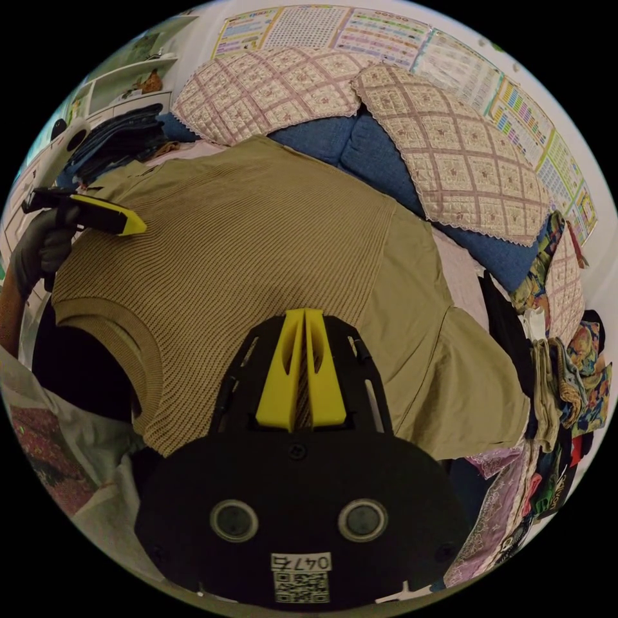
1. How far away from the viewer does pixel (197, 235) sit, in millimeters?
I'd estimate 245 millimeters.
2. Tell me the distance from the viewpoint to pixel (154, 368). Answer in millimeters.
152 millimeters, roughly.
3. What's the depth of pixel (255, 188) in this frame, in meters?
About 0.354 meters.
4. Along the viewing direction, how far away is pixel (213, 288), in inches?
Roughly 8.7 inches from the viewpoint.
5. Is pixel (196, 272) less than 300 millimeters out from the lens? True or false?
true
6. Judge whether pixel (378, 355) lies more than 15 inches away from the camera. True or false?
false
